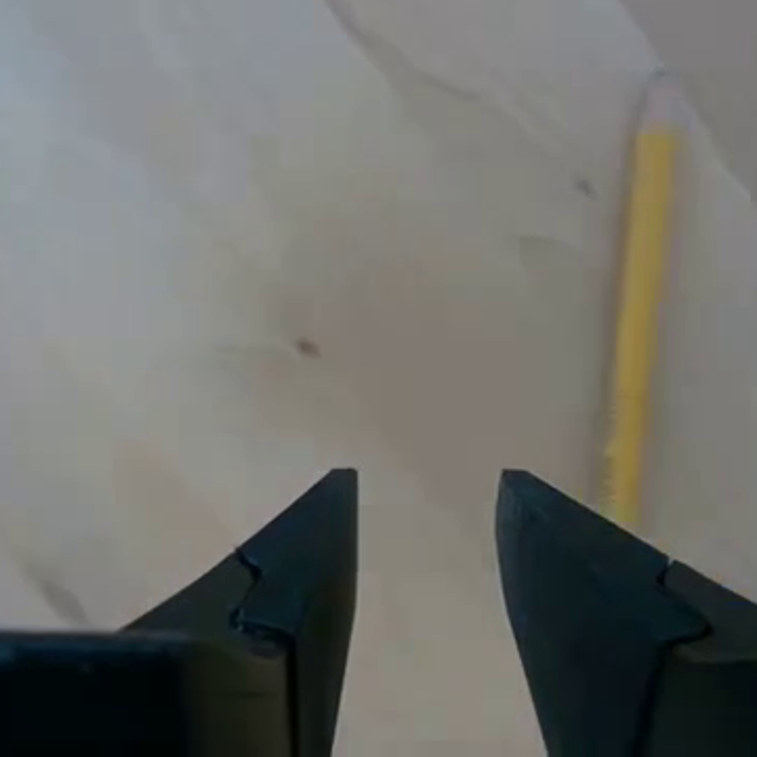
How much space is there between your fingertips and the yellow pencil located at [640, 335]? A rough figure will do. 8 cm
